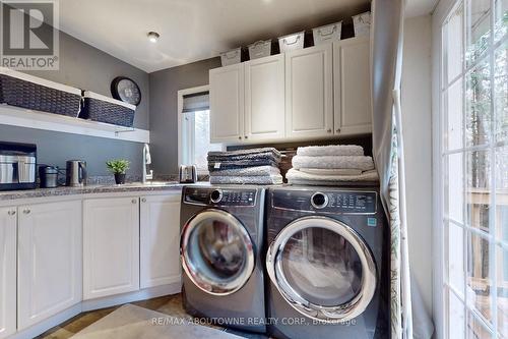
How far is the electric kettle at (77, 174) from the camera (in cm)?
205.7
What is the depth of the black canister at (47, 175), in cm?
187.9
